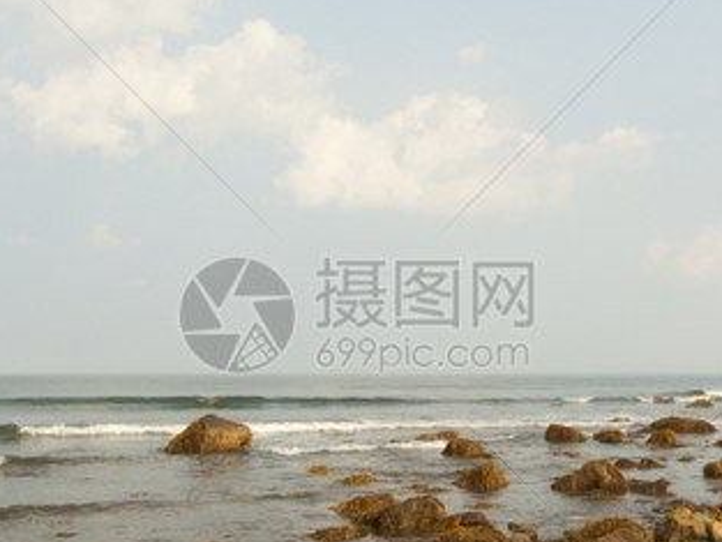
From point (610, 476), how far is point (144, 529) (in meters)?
10.9

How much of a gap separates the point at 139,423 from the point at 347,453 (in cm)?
1695

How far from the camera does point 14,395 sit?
233ft

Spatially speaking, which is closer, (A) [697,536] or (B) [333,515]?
(A) [697,536]

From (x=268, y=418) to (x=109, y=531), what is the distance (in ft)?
106

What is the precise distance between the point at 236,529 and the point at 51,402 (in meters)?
50.2

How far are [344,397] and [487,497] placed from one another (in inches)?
1794

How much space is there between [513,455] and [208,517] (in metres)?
14.1

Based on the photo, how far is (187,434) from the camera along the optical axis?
31.1 meters

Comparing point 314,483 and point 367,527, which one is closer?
point 367,527

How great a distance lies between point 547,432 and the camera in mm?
35913

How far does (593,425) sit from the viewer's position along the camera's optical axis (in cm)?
4267

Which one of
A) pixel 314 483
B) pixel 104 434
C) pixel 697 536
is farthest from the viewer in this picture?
pixel 104 434

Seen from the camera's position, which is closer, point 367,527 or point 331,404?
point 367,527

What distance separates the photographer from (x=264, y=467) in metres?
26.7

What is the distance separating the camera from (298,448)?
107 feet

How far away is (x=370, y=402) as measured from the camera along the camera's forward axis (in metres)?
62.2

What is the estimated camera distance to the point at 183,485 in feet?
74.7

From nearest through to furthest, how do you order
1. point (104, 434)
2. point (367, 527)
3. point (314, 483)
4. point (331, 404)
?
1. point (367, 527)
2. point (314, 483)
3. point (104, 434)
4. point (331, 404)

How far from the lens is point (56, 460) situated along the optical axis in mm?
28552

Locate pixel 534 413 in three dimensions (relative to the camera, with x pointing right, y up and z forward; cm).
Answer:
(982, -844, 5213)

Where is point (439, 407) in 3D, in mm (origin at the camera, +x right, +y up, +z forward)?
(4902, -8900, 57680)

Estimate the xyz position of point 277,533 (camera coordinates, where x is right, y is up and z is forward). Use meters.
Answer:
(-1.51, -4.82, 16.33)
